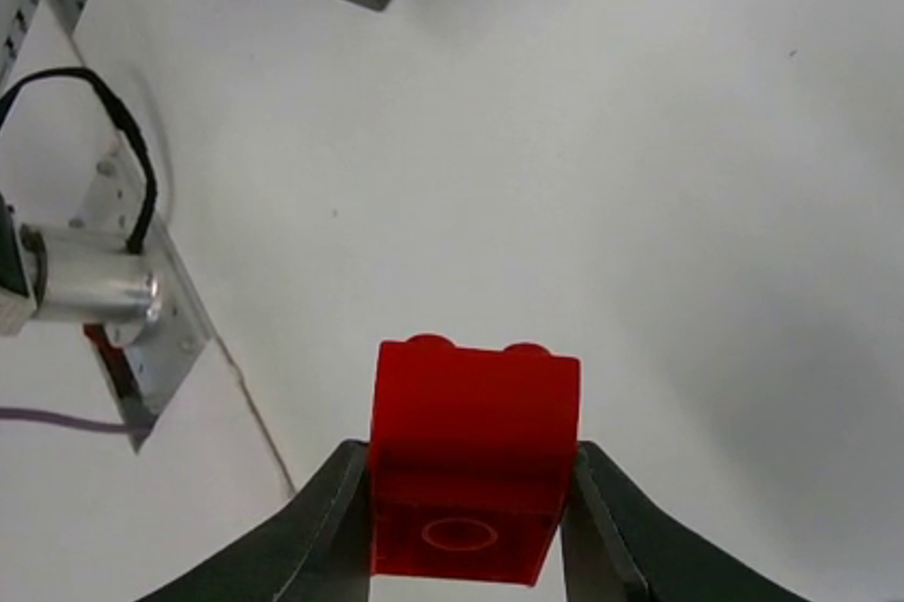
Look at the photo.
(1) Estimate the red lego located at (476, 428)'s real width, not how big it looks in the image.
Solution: 3.1 centimeters
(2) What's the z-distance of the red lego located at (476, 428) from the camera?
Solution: 12.8 centimeters
